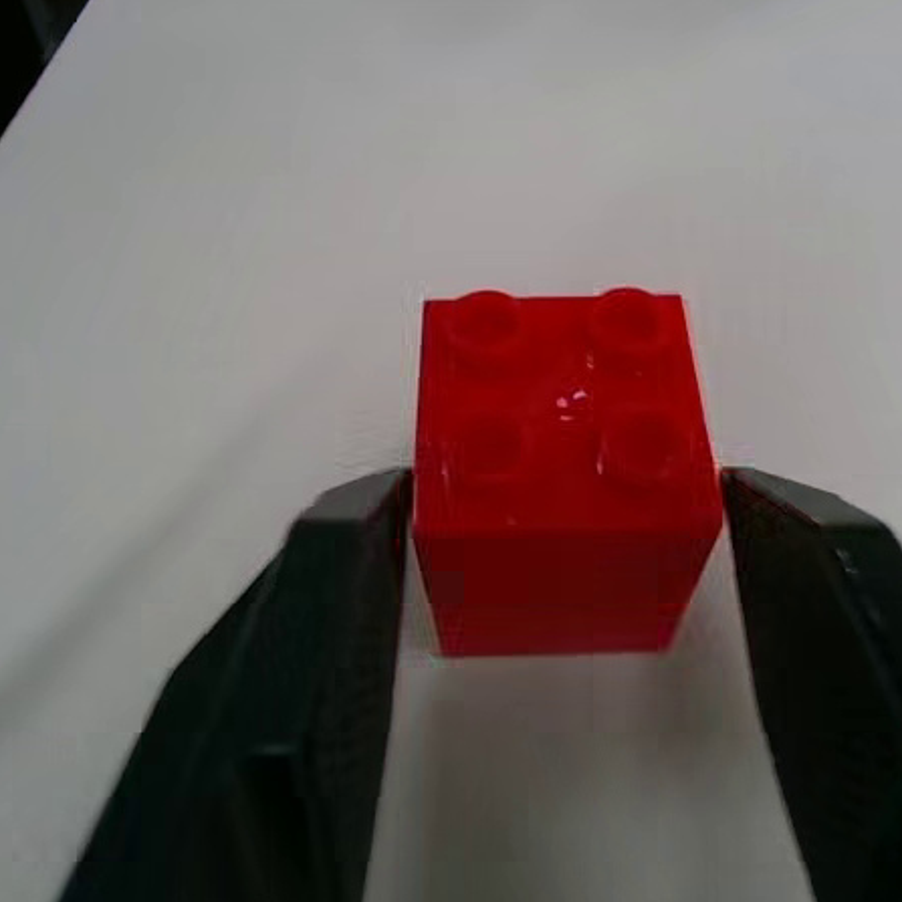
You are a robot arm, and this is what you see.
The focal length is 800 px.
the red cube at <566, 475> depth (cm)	9
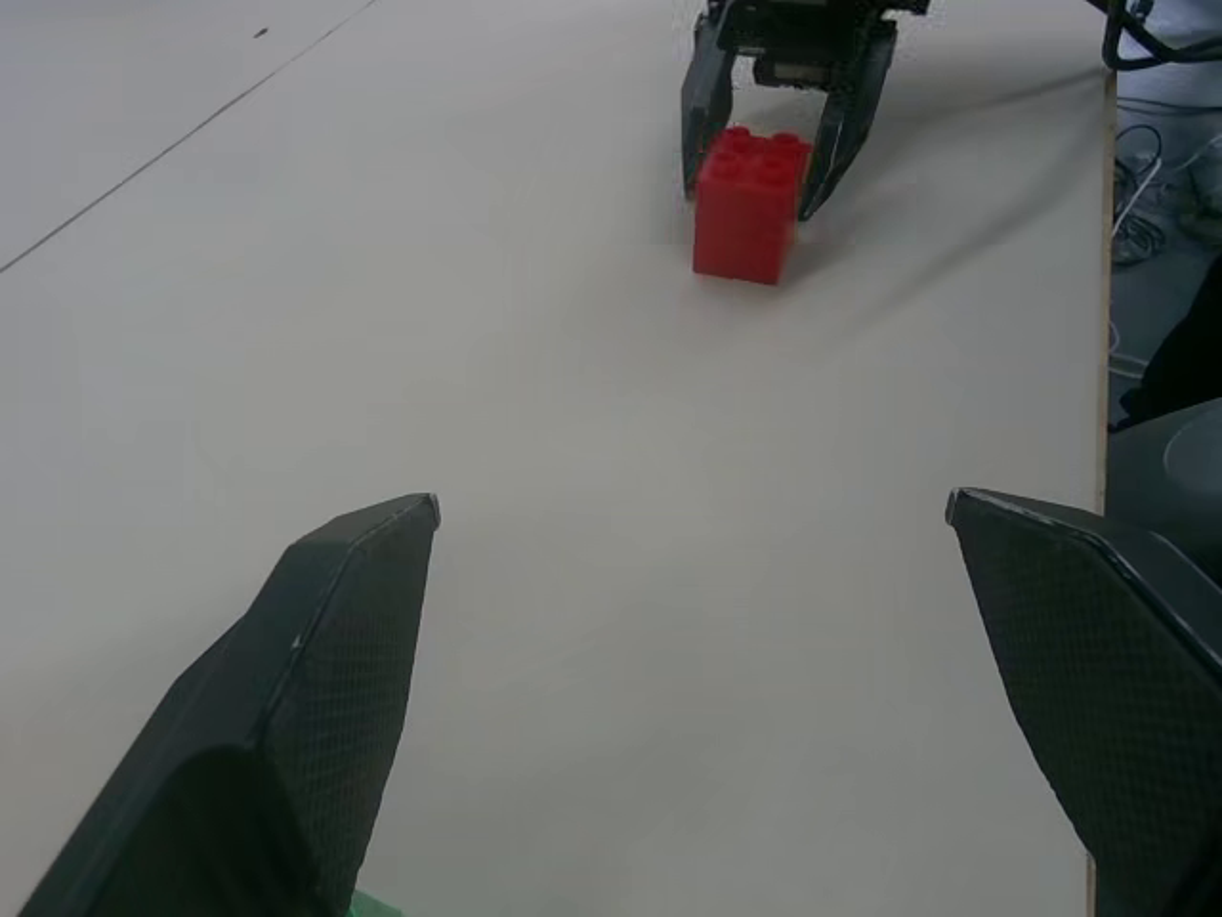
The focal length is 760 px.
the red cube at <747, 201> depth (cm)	24
